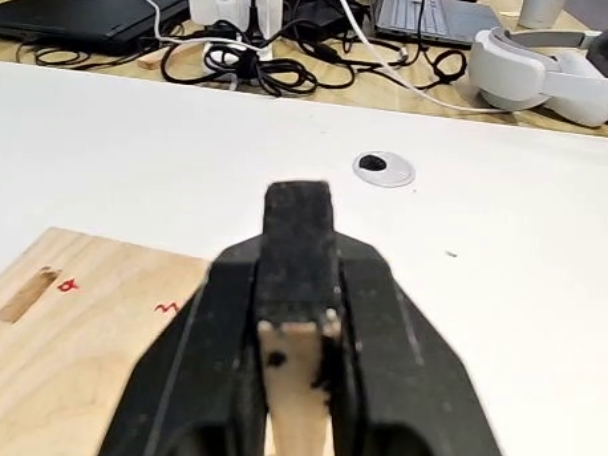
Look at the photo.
(1) What is the range offset of the point at (420, 172) behind the point at (7, 305)? Tell me briefly.
Solution: About 16.8 centimetres.
(2) What is the range offset of the point at (458, 178) behind the point at (323, 210)? Tell me briefly.
Solution: About 29.0 centimetres.
(3) What is the range offset of the point at (126, 210) behind the point at (552, 358)? Tell me briefly.
Solution: About 6.7 centimetres.
(4) Depth reading at the point at (517, 434)? Answer in a sentence.
Solution: The point at (517, 434) sits about 20.5 centimetres away.
